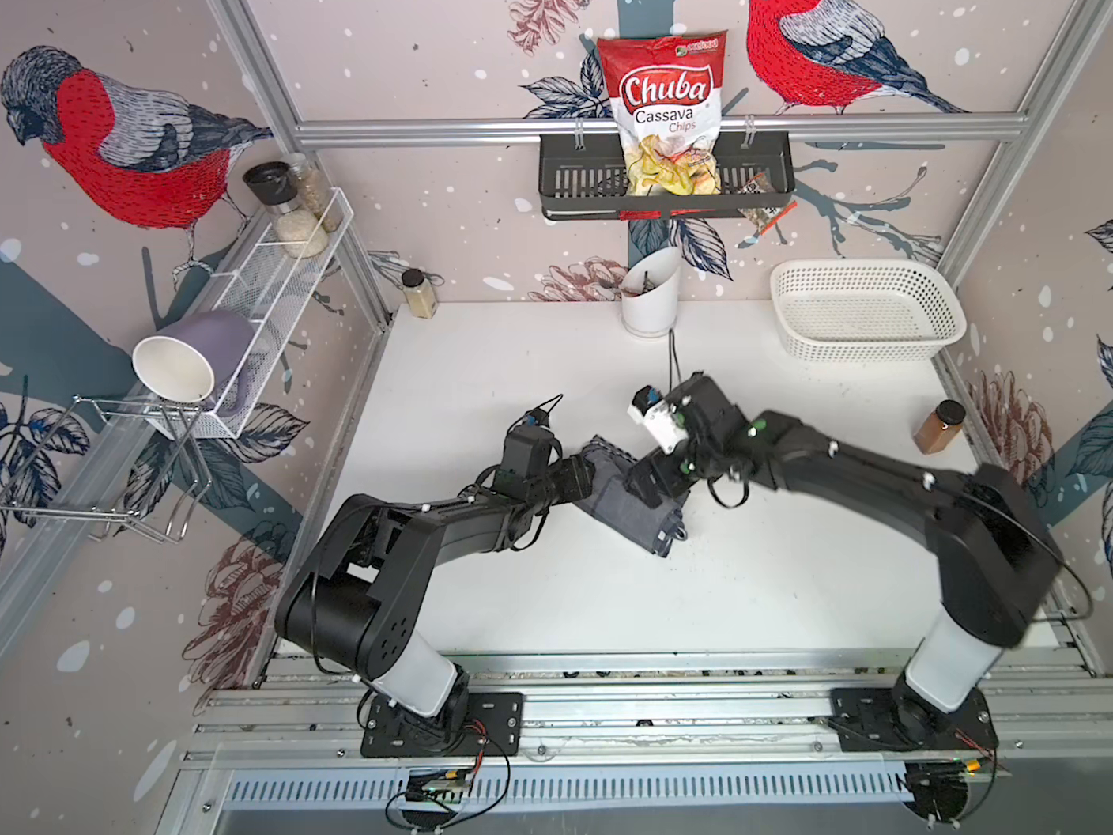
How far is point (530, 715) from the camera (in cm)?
76.5
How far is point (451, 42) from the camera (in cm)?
87.3
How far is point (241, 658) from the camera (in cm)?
83.8
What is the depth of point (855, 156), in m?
1.03
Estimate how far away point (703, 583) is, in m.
0.87
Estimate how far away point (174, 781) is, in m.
0.72
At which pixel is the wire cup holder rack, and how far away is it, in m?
(122, 462), 0.601 m
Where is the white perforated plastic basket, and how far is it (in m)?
(829, 310), 1.231 m
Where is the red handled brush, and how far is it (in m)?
(752, 240), 1.178 m
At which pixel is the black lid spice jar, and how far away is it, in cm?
(276, 184), 79.1 cm
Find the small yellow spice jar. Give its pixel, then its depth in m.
(420, 291), 1.183 m
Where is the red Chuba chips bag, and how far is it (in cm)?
(666, 93), 82.0 cm
